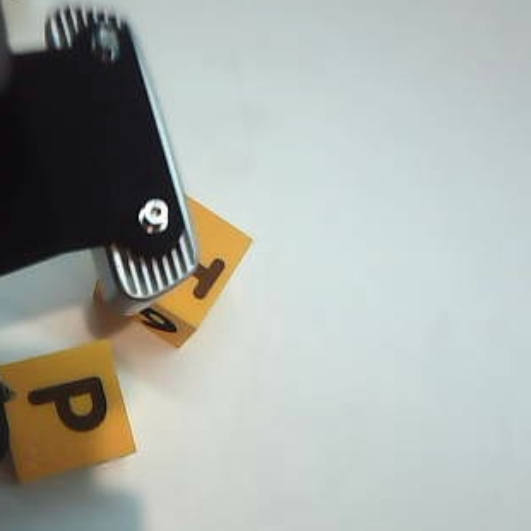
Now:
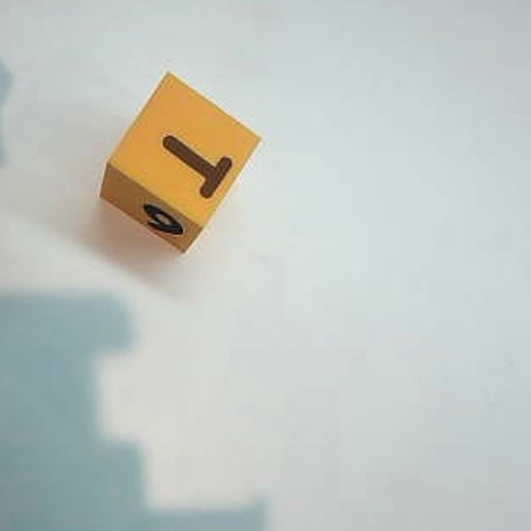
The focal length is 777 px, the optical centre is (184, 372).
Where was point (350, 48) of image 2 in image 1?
[338, 147]
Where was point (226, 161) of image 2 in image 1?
[219, 263]
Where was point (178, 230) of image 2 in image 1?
[173, 329]
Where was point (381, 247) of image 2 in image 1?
[376, 339]
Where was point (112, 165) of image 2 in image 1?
hidden
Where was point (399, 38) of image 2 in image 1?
[386, 136]
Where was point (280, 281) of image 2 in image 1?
[276, 375]
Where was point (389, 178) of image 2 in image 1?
[381, 271]
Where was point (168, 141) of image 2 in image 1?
hidden
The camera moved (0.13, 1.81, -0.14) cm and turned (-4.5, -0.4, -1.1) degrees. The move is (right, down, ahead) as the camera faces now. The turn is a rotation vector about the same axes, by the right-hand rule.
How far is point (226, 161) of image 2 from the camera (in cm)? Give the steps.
Match in image 1: (219, 263)
Lens distortion: small
Without the rotation = (219, 263) rotated by (4.5, 0.4, 1.1) degrees = (228, 201)
Disparity in y = 201 − 161 = 40 px
Pixels from centre = 201 − 372 = -171 px
Depth = (focal length × move down − pixels from centre × move ahead) / disparity = (777 × 1.81 − (-171) × (-0.14)) / 40 = (1406.37 − 23.94) / 40 = 1382.43 / 40 = 34.6 cm
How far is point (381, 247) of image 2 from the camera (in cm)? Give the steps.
Match in image 1: (376, 339)
Lens distortion: small
Without the rotation = (376, 339) rotated by (4.5, 0.4, 1.1) degrees = (384, 281)
Disparity in y = 281 − 247 = 34 px
Pixels from centre = 281 − 372 = -91 px
Depth = (focal length × move down − pixels from centre × move ahead) / disparity = (777 × 1.81 − (-91) × (-0.14)) / 34 = (1406.37 − 12.74) / 34 = 1393.63 / 34 = 41.0 cm
